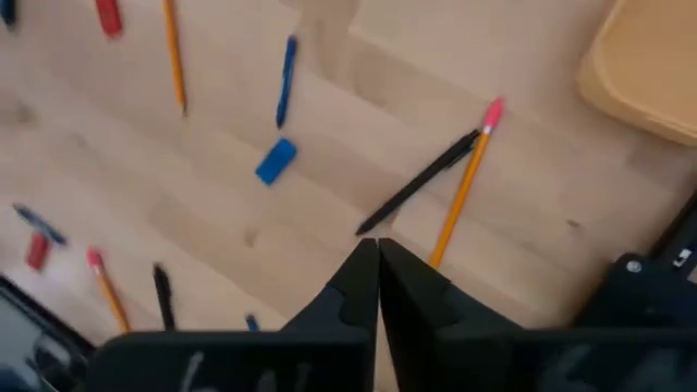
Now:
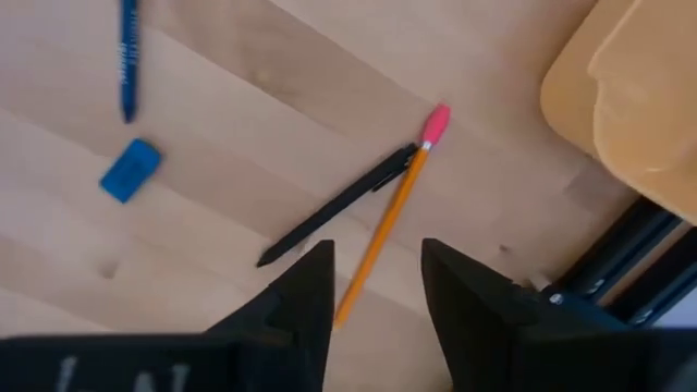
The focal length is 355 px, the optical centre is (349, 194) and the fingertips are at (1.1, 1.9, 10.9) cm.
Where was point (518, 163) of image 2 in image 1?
[573, 142]
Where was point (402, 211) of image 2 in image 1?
[472, 188]
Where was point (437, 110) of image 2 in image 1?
[494, 102]
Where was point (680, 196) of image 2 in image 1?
out of view
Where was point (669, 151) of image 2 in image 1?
out of view
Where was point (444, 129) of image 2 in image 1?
[501, 115]
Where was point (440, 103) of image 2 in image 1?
[497, 97]
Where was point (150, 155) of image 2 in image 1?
[290, 149]
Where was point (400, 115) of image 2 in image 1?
[464, 109]
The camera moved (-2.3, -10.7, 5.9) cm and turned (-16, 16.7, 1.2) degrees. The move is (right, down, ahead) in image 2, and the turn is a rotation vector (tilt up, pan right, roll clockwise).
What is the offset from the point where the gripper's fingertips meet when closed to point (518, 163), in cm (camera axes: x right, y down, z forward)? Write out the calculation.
Same point in image 1: (573, 142)
Lens distortion: small
Without the rotation = (573, 142) rotated by (16, -16.7, -1.2) degrees = (457, 44)
Disparity in y = 44 − 163 = -119 px
Pixels from centre = 44 − 194 = -150 px
Depth = (focal length × move down − pixels from centre × move ahead) / disparity = (355 × (-10.7) − (-150) × 5.9) / (-119) = (-3798.5 − (-885)) / (-119) = -2913.5 / (-119) = 24.5 cm
Right of the camera = (x − centre x) × depth / focal length = (518 − 349) × 24.5 / 355 = 11.7 cm
Down from the camera = (y − centre y) × depth / focal length = (163 − 194) × 24.5 / 355 = -2.1 cm
Offset = (right, down, depth) − fingertips = (11.7, -2.1, 24.5) − (1.1, 1.9, 10.9) = (10.6, -4.0, 13.6) cm
Between the fingers? no
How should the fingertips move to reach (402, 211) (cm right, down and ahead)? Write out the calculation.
Same point in image 1: (472, 188)
Lens distortion: small
Without the rotation = (472, 188) rotated by (16, -16.7, -1.2) degrees = (365, 87)
Disparity in y = 87 − 211 = -124 px
Pixels from centre = 87 − 194 = -107 px
Depth = (focal length × move down − pixels from centre × move ahead) / disparity = (355 × (-10.7) − (-107) × 5.9) / (-124) = (-3798.5 − (-631.3)) / (-124) = -3167.2 / (-124) = 25.5 cm
Right of the camera = (x − centre x) × depth / focal length = (402 − 349) × 25.5 / 355 = 3.8 cm
Down from the camera = (y − centre y) × depth / focal length = (211 − 194) × 25.5 / 355 = 1.2 cm
Offset = (right, down, depth) − fingertips = (3.8, 1.2, 25.5) − (1.1, 1.9, 10.9) = (2.7, -0.7, 14.6) cm
Between the fingers? no
